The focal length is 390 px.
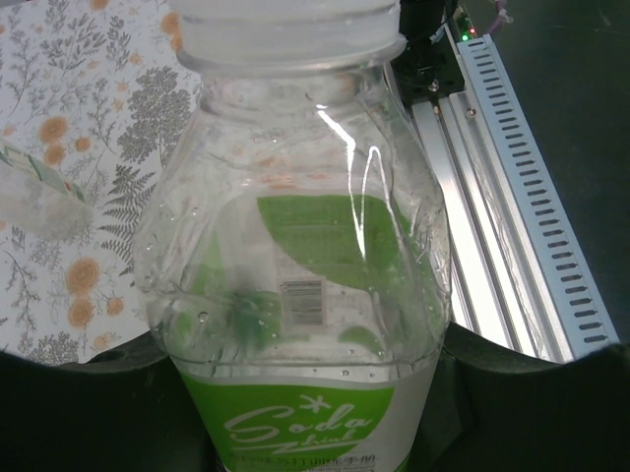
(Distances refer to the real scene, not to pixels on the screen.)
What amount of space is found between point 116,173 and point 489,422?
49.1 centimetres

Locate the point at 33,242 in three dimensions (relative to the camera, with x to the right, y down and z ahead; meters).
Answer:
(-0.323, 0.006, 0.445)

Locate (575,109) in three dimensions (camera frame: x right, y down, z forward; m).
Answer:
(0.279, -0.134, 0.403)

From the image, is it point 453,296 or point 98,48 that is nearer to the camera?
point 453,296

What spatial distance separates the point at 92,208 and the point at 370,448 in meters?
0.47

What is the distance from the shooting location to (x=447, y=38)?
0.44m

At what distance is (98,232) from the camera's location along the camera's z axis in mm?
436

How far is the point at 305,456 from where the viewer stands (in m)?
0.08

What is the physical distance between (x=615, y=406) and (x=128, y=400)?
2.38 inches

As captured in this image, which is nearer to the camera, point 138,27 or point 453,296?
point 453,296

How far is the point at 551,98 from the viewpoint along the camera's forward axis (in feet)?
1.35

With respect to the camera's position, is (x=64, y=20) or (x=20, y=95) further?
(x=64, y=20)

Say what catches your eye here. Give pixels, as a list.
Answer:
- colourless see-through plastic bottle (305,275)

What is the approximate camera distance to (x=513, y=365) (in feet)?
0.22

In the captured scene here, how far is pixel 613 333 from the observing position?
32.9cm

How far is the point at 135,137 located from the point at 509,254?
44.3 centimetres

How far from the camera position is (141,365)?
0.07 m

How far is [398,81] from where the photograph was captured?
435mm
